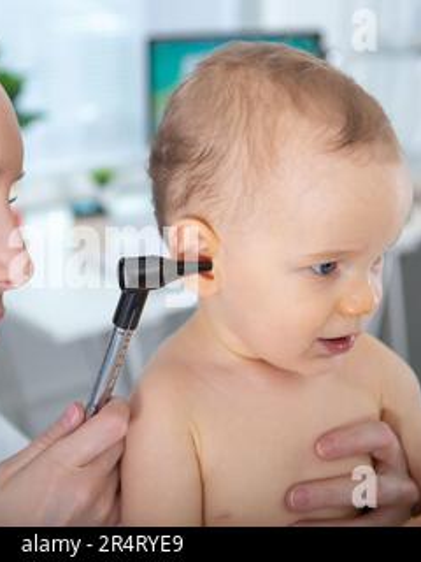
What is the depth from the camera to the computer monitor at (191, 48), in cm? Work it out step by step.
Edge pixels: (147, 116), (322, 35)
Physical size parallel to the image plane: about 27.5 cm
Apparent size = sqrt((322 - 147)^2 + (116 - 35)^2) = 193 px
Focal length: about 790 px
Depth = focal length * physical size / apparent size = 790 * 27.5 / 193 = 112.6 cm
